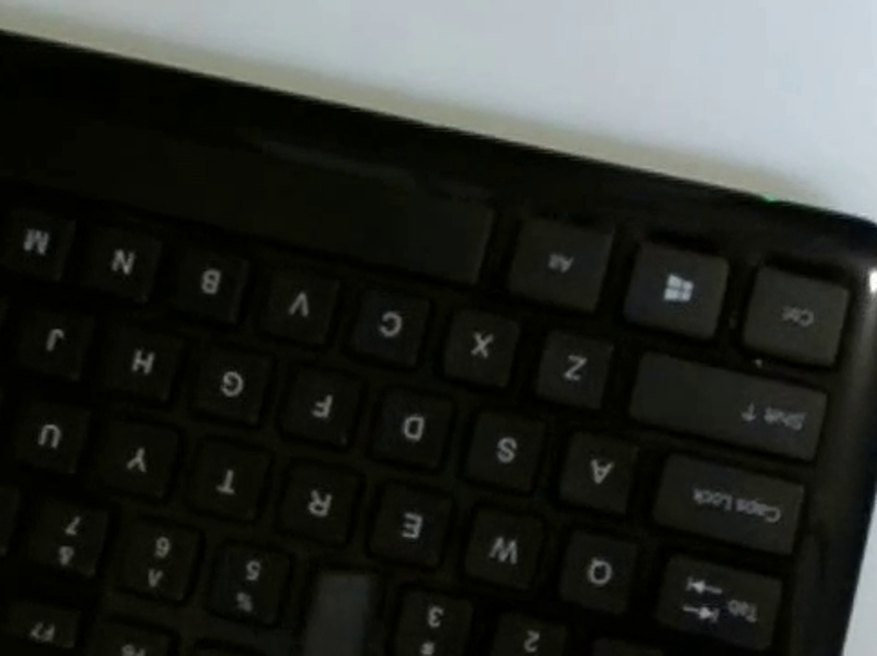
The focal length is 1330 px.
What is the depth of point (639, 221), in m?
0.267
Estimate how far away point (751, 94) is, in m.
0.279
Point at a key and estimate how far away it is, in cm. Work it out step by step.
Pixel: (715, 403)
Edges: (635, 386), (822, 429)
Span in the image = sqrt((822 - 635)^2 + (429 - 386)^2) = 192 px
Physical span: about 3.7 cm
Depth = focal length * physical span / span in the image = 1330 * 3.7 / 192 = 25.6 cm
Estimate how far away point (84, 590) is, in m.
0.268
